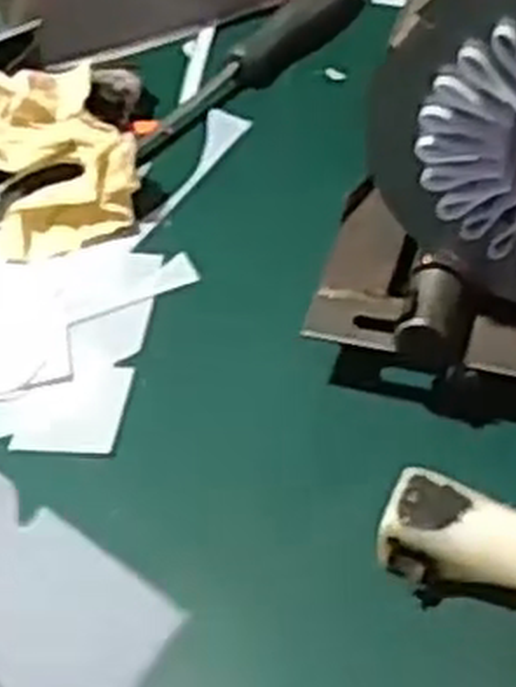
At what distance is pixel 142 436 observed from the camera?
1.567 ft

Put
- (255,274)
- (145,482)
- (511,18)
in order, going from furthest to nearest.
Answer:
(255,274) > (145,482) > (511,18)

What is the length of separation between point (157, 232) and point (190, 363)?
89 millimetres

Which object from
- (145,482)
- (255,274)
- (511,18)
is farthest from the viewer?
(255,274)

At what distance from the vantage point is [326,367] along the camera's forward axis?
0.495 meters

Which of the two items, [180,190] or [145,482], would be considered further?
[180,190]

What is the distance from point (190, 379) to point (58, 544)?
19.8 centimetres

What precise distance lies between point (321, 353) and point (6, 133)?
0.207 metres

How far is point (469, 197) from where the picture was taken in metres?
0.423

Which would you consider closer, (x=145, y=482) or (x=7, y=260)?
(x=145, y=482)

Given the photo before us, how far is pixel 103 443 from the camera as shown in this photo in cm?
47.5

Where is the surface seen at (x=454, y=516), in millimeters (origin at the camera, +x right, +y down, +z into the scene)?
(72, 63, 401)

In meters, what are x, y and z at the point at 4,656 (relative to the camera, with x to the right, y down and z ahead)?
(-0.068, 0.084, 0.296)

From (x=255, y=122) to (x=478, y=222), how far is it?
0.705 ft

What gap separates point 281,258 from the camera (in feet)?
1.769

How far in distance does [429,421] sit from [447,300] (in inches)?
2.15

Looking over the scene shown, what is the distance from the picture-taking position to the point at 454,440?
0.463 metres

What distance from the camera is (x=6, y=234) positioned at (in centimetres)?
55.4

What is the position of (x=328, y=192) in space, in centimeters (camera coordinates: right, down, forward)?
(3.6, -7.6, 56.7)

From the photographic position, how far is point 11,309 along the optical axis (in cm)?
52.9

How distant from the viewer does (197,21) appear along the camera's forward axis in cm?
67.1
